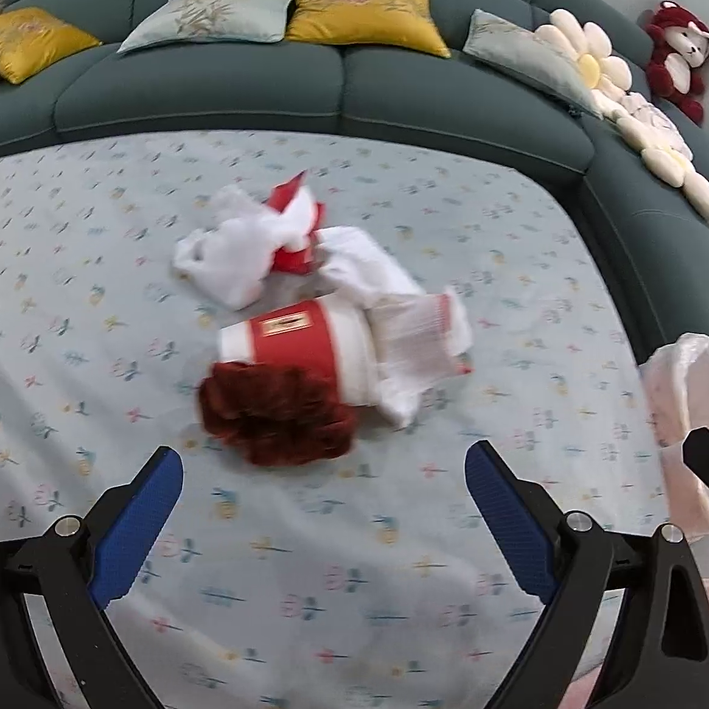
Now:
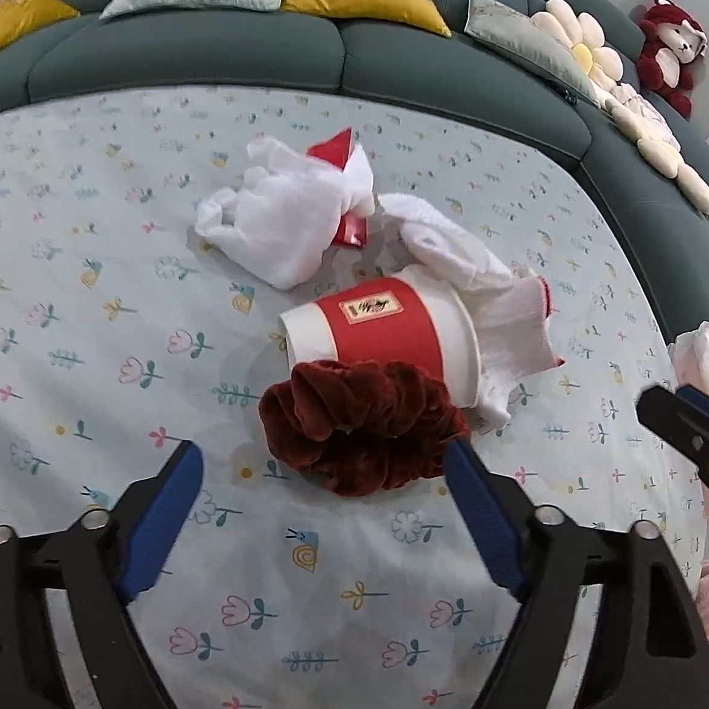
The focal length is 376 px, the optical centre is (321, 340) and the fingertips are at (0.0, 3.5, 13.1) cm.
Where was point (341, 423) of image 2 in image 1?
[242, 406]
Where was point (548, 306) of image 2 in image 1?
[445, 321]
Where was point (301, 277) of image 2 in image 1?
[248, 300]
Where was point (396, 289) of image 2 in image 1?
[311, 309]
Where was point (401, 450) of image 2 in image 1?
[297, 433]
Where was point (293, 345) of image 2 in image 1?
[223, 352]
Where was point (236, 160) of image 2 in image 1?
[214, 202]
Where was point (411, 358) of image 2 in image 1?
[309, 362]
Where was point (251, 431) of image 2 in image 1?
[197, 414]
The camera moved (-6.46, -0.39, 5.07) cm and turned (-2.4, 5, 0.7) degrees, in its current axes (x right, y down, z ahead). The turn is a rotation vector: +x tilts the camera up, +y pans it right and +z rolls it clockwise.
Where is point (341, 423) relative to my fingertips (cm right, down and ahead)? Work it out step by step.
Same point in image 1: (242, 406)
Lens distortion: small
Corrected for the turn = (242, 406) rotated by (2.4, -5, -0.7) degrees = (208, 392)
Parallax in x = 208 - 341 = -133 px
Pixels from centre = 208 - 321 = -113 px
Depth = (focal length · move right - pixels from centre · move ahead) / parallax = (376 · (-6.46) - (-113) · 5.07) / (-133) = (-2428.96 - (-572.91)) / (-133) = -1856.05 / (-133) = 14.0 cm
Right of the camera = (x - centre x) · depth / focal length = (341 - 321) · 14.0 / 376 = 0.7 cm
Down from the camera = (y - centre y) · depth / focal length = (423 - 340) · 14.0 / 376 = 3.1 cm
Offset = (right, down, depth) - fingertips = (0.7, 3.1, 14.0) - (0.0, 3.5, 13.1) = (0.7, -0.4, 0.9) cm
Would closing now pinch that exact spot? maybe
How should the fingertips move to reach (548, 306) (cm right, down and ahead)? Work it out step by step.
Same point in image 1: (445, 321)
Lens distortion: too large to triangulate
Depth by eye ≈ 17.7 cm
Right of the camera ≈ 12.3 cm
Down from the camera ≈ -1.8 cm
Offset = (right, down, depth) - fingertips = (12.3, -1.8, 17.7) - (0.0, 3.5, 13.1) = (12.3, -5.3, 4.6) cm
Would closing now pinch that exact spot? no
